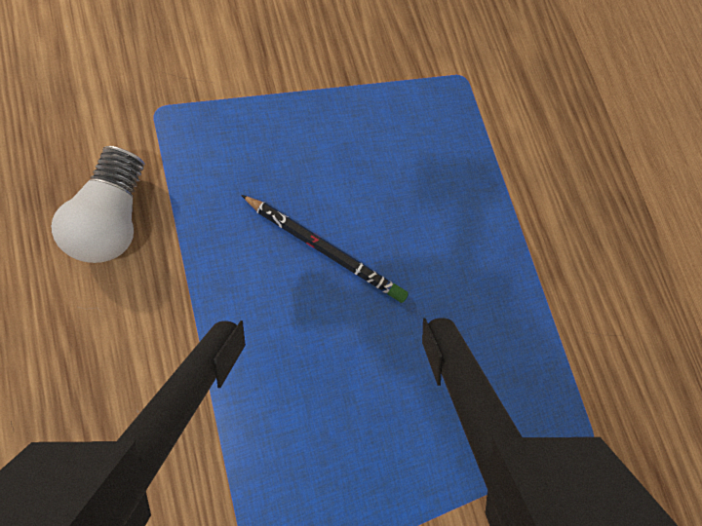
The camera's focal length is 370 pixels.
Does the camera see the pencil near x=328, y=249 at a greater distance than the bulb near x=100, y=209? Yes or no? yes
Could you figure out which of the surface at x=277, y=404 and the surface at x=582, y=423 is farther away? the surface at x=582, y=423
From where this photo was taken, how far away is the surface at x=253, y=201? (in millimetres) around 272 millimeters
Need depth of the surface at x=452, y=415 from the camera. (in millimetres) around 279 millimeters
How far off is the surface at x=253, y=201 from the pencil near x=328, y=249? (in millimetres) around 66 millimeters
